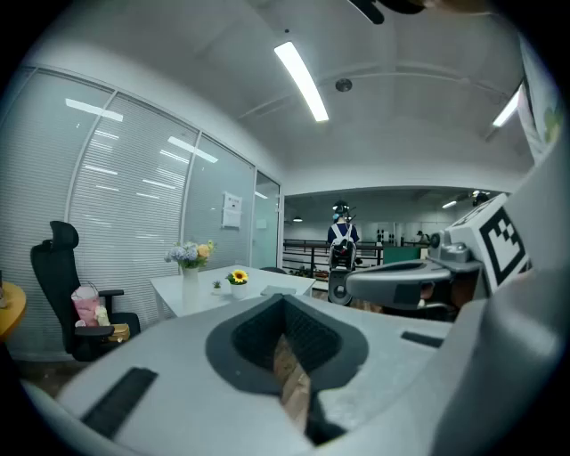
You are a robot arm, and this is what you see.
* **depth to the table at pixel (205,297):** 0.68 m
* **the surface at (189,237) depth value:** 1.27 m
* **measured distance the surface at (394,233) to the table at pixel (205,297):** 4.96 m
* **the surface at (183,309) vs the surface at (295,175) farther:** The surface at (295,175)
